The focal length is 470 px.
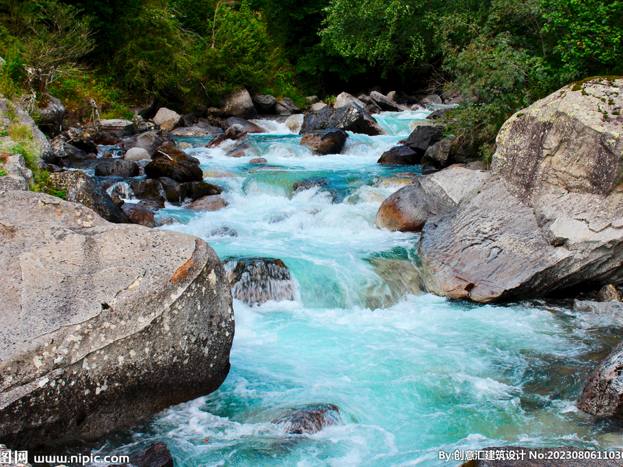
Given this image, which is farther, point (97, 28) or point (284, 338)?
point (97, 28)

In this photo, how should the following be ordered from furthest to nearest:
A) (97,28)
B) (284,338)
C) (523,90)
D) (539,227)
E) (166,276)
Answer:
(97,28), (523,90), (539,227), (284,338), (166,276)

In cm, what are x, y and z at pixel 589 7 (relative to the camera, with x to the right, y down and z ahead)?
(546, -444, 911)

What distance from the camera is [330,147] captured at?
54.5ft

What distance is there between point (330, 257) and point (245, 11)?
71.1 ft

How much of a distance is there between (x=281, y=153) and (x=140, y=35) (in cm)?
1094

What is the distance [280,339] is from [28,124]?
8140 mm

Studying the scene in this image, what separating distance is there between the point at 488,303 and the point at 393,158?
27.8ft

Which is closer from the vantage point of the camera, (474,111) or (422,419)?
(422,419)

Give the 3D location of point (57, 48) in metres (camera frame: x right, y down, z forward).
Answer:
(-8.94, -6.52, 16.91)

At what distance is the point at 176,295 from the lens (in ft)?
13.6

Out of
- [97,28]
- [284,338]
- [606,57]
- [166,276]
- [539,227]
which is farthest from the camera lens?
[97,28]

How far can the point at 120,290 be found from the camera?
4006 millimetres

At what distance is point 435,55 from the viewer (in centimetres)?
2463

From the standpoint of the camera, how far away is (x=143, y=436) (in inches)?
158

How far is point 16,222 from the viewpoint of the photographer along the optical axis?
428 centimetres

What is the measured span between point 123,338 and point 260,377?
68.4 inches

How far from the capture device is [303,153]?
16.3 metres

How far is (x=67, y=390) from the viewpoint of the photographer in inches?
146

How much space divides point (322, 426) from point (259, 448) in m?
0.60

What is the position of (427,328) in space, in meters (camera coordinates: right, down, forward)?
(1.58, 1.30, 6.40)

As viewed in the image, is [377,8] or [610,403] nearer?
[610,403]

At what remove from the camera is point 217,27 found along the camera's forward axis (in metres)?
25.4
